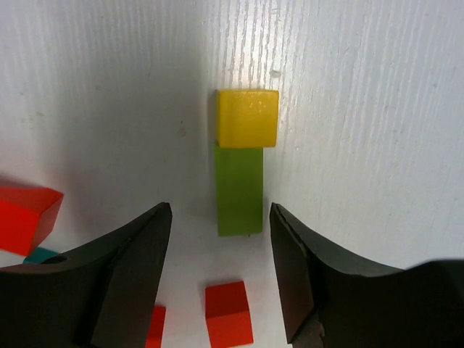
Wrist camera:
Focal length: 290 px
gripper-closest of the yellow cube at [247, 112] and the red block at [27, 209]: the yellow cube
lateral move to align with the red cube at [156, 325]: 1.5 inches left
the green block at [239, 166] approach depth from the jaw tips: 0.4 inches
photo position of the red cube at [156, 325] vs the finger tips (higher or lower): lower
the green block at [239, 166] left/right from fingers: 0.4 inches right
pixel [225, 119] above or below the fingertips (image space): above
